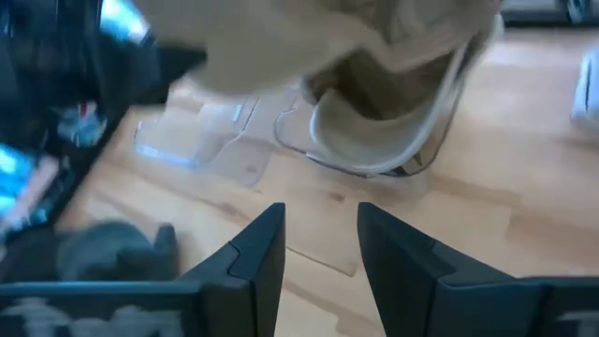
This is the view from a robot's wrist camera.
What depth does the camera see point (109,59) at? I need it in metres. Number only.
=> 0.230
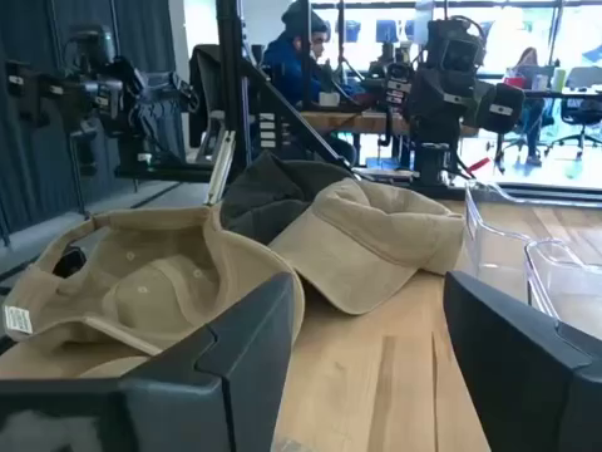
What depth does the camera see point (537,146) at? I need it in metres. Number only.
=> 4.056
